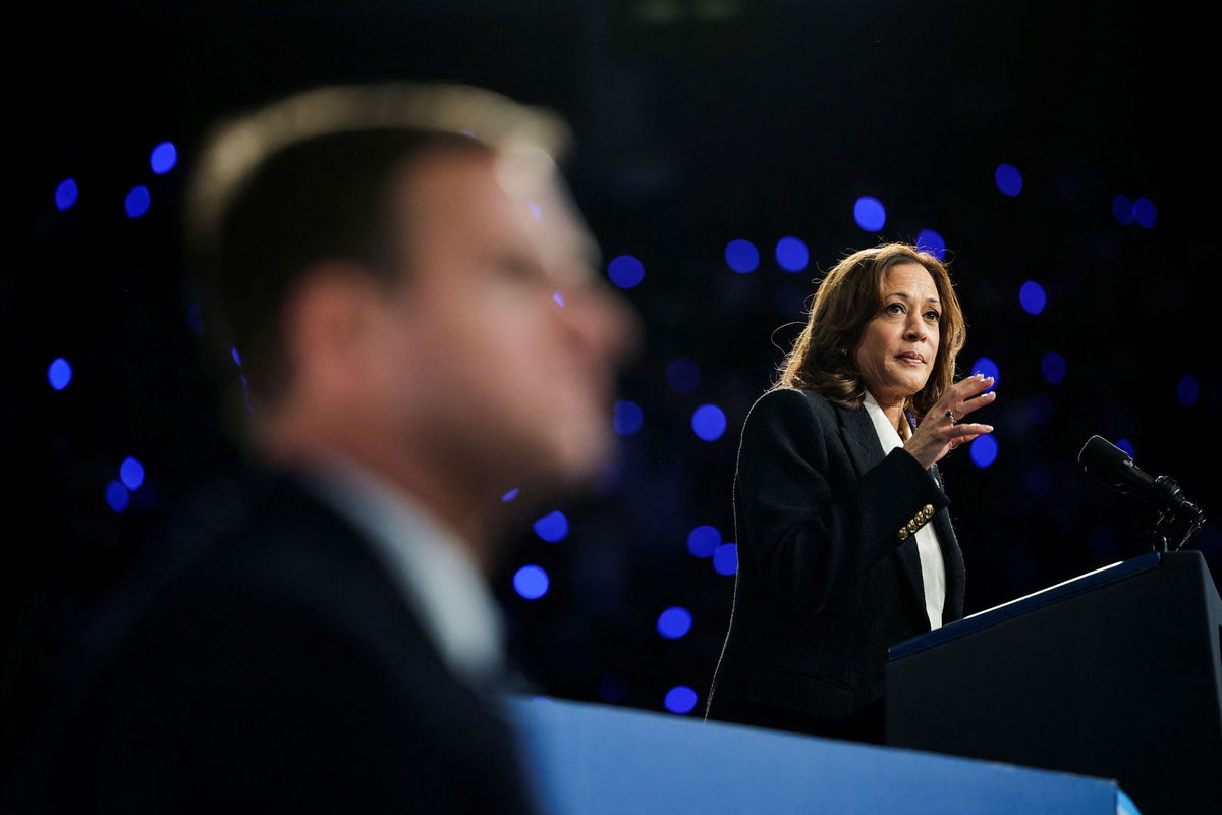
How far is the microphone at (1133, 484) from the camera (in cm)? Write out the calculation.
Edge pixels: (1082, 447), (1203, 520)
Real size parallel to the image plane ≈ 18.8 cm
Size in the image = sqrt((1203 - 1082)^2 + (520 - 447)^2) = 141 px
Focal length ≈ 5040 px
Depth = focal length * real size / size in the image = 5040 * 18.8 / 141 = 672.0 cm
